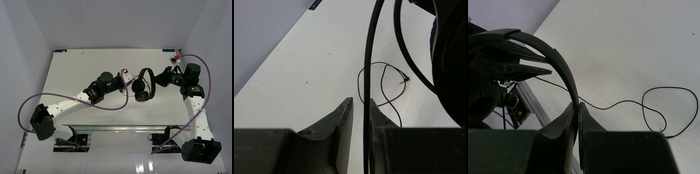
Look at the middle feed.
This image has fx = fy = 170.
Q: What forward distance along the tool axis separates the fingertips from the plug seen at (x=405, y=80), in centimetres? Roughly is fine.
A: 19 cm.
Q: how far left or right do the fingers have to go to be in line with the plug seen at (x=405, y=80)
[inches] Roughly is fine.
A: Right: 4 in.
